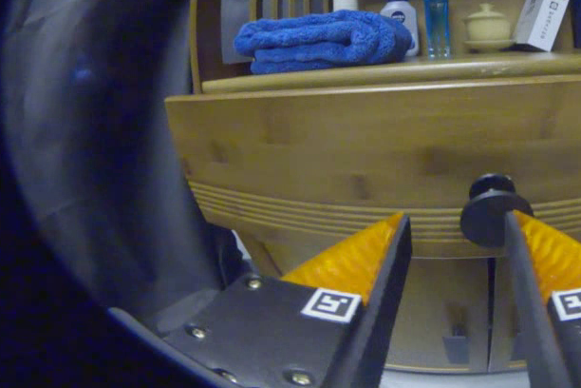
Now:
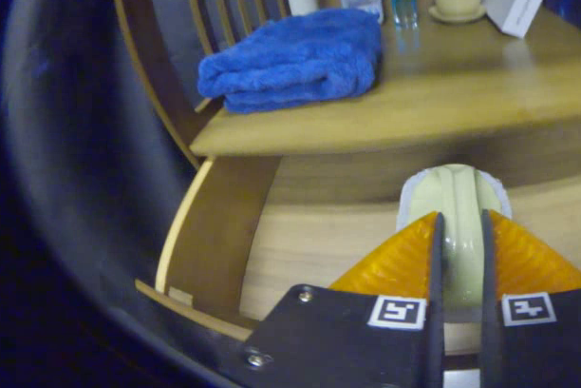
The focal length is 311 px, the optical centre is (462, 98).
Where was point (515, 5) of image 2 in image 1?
[538, 19]
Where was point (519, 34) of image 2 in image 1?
[545, 47]
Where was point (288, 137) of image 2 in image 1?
[296, 78]
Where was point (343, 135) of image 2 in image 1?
[348, 75]
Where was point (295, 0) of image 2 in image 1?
hidden
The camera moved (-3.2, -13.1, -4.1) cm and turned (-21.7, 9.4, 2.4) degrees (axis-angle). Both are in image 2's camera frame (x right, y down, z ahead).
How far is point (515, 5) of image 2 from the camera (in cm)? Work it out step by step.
Match in image 1: (538, 19)
Lens distortion: too large to triangulate
Estimated depth: about 37.1 cm
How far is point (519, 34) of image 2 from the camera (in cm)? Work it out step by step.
Match in image 1: (545, 47)
Lens distortion: too large to triangulate
Estimated depth: about 39.3 cm
